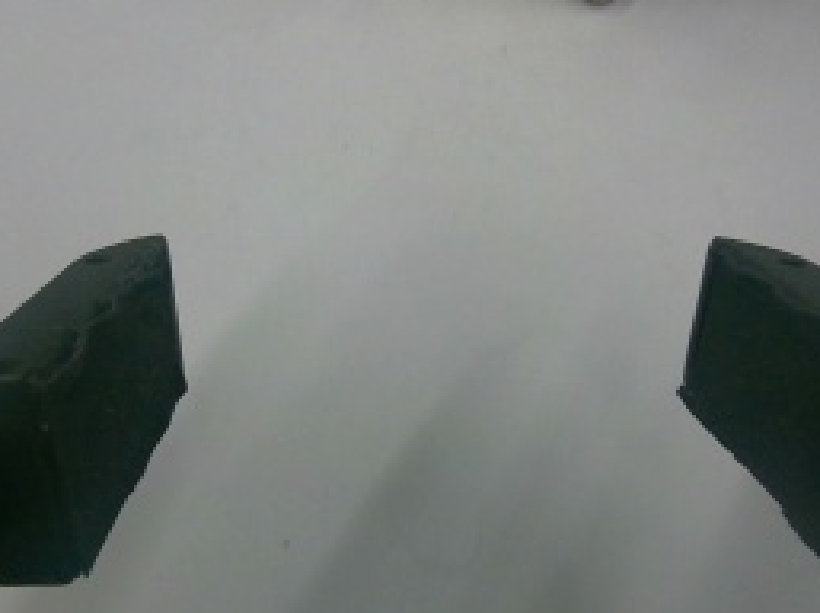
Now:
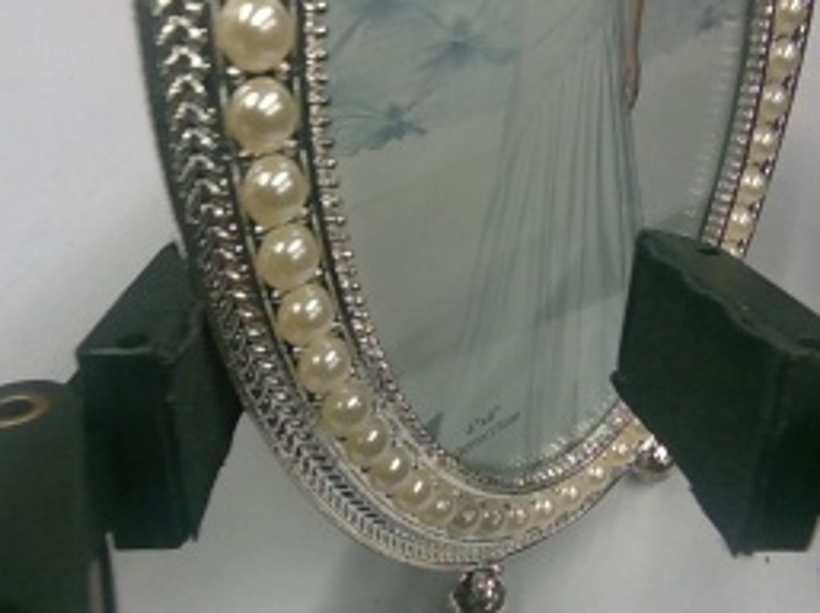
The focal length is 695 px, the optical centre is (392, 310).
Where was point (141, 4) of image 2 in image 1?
out of view
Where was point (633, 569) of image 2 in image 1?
[706, 50]
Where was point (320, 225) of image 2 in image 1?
out of view
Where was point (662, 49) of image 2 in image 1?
out of view
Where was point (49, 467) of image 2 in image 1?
on the gripper
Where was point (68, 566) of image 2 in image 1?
on the gripper
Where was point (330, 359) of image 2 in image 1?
out of view
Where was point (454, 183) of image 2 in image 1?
out of view
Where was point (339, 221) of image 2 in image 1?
out of view
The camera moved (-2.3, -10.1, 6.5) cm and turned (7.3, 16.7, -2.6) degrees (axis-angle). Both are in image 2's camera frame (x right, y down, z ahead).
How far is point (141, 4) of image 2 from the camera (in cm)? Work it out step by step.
Match in image 1: out of view, so can't triangulate
Depth by eye ~ 6.2 cm
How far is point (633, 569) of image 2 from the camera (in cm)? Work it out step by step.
Match in image 1: (706, 50)
Lens distortion: small
Corrected for the turn = (706, 50) rotated by (-7.3, -16.7, 2.6) degrees = (486, 172)
Disparity in y = 172 - 569 = -397 px
Pixels from centre = 172 - 310 = -138 px
Depth = (focal length * move down - pixels from centre * move ahead) / disparity = (695 * (-10.1) - (-138) * 6.5) / (-397) = (-7019.5 - (-897)) / (-397) = -6122.5 / (-397) = 15.4 cm
